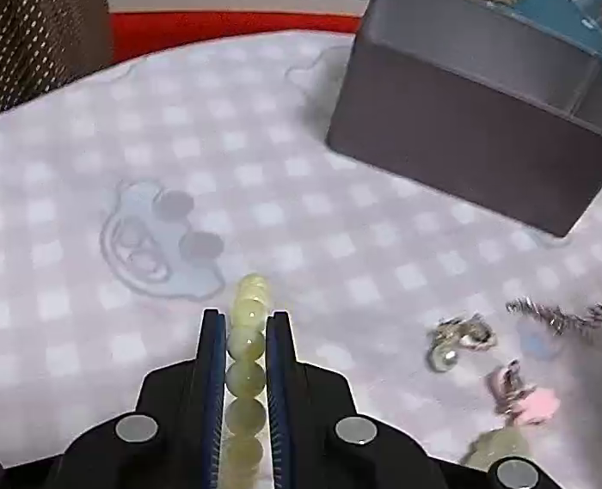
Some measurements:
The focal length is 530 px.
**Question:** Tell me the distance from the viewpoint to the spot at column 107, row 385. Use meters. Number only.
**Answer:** 0.171

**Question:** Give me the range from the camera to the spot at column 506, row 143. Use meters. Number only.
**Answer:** 0.230

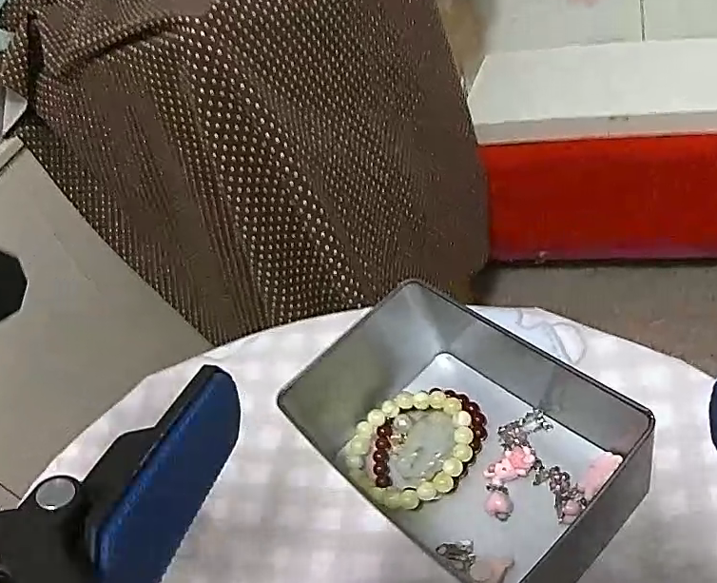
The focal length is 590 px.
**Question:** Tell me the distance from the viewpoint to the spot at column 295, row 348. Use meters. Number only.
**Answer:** 0.383

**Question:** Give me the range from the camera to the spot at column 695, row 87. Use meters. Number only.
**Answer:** 0.896

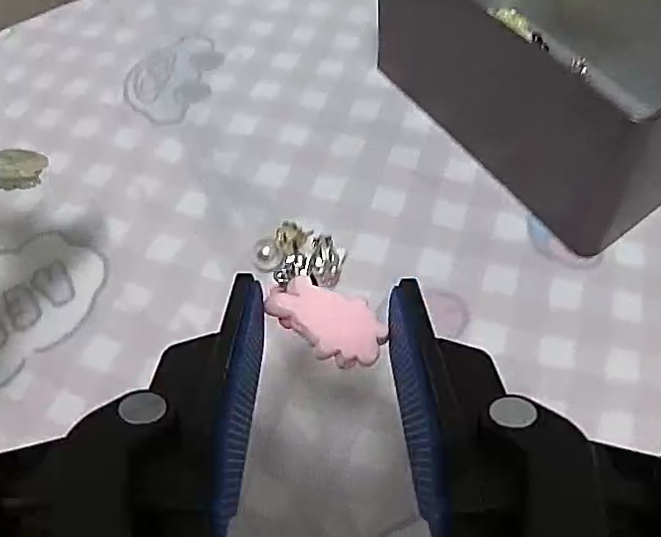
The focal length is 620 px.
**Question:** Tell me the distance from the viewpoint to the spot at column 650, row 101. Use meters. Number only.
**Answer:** 0.253

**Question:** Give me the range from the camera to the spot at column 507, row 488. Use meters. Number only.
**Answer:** 0.074

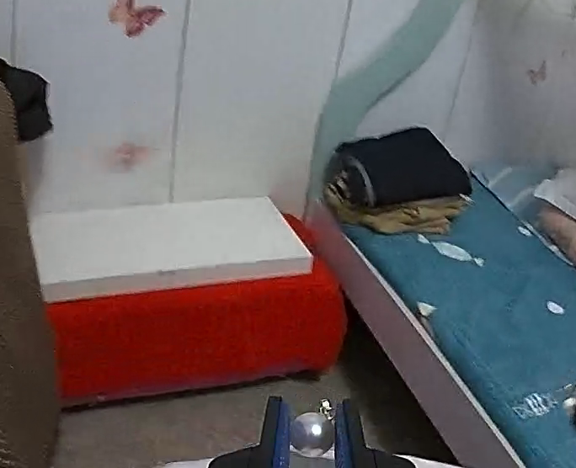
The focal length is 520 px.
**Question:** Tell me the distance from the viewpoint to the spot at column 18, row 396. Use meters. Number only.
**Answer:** 0.710

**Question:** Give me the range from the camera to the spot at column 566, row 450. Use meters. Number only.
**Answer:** 0.694

